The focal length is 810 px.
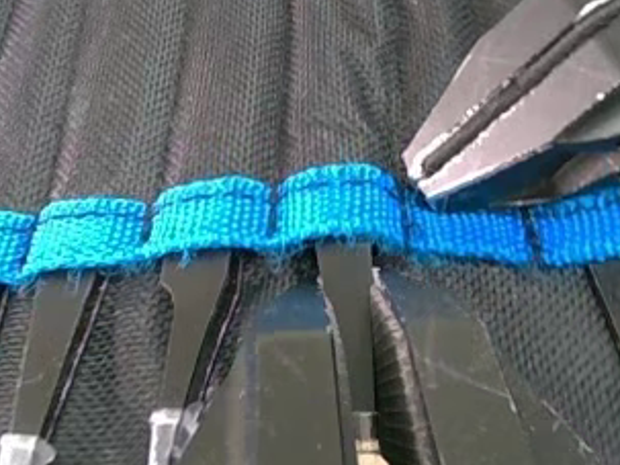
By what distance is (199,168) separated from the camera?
11.7cm

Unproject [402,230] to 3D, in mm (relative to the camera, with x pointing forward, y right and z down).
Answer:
(107, 12, 0)

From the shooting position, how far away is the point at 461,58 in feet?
0.413

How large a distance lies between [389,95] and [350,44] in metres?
0.012

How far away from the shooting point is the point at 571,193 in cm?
10.6

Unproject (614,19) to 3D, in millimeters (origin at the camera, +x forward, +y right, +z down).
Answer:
(97, 37, -26)

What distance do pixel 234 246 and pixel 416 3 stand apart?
55mm

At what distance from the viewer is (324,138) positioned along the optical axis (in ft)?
0.384

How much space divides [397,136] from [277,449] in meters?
0.064

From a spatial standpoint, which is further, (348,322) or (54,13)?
(54,13)

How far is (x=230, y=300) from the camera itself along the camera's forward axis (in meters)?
0.107

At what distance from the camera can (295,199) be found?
110mm

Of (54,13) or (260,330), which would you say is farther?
(54,13)

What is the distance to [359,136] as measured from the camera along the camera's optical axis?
116 mm

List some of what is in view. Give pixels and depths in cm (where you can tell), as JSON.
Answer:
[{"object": "tool roll", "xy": [131, 39], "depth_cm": 13.5}, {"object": "tweezer", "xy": [346, 314]}, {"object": "blue band", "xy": [232, 214]}]

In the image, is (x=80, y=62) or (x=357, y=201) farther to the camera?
(x=80, y=62)

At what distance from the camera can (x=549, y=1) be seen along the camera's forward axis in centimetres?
10.4

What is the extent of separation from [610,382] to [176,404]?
5.3 cm
